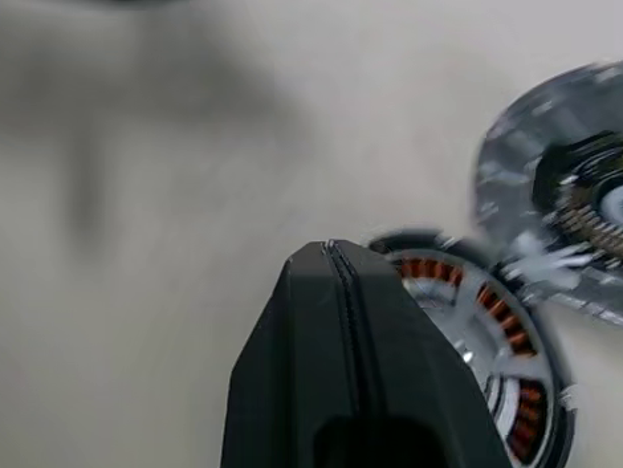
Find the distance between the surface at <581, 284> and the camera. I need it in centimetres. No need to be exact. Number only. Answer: 16
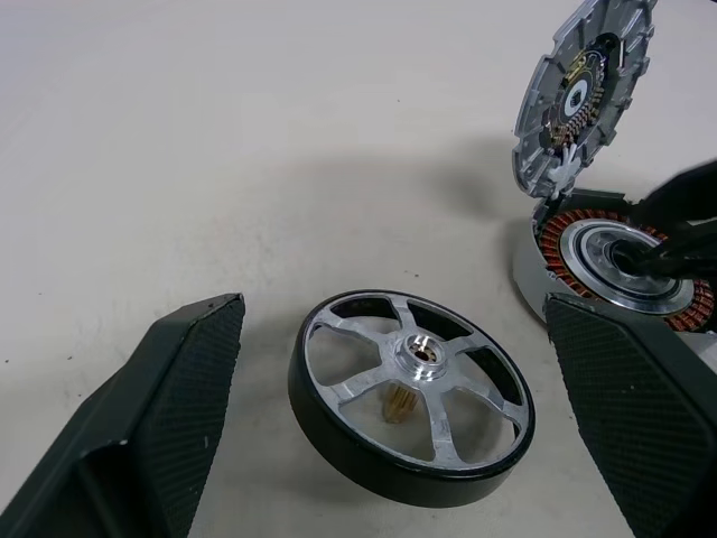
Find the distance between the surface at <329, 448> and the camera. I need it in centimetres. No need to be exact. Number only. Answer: 13
